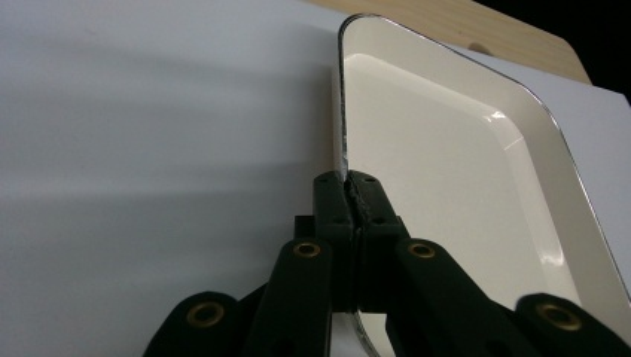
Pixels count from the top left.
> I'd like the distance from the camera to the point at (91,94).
4.4 inches
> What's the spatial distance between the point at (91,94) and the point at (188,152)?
1.5 inches
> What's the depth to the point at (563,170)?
8.3 inches
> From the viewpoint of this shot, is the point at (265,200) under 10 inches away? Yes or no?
yes
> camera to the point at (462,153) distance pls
8.0 inches
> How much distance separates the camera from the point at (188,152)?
4.7 inches
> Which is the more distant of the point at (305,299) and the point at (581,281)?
the point at (581,281)
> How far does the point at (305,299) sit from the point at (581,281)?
8.4 inches
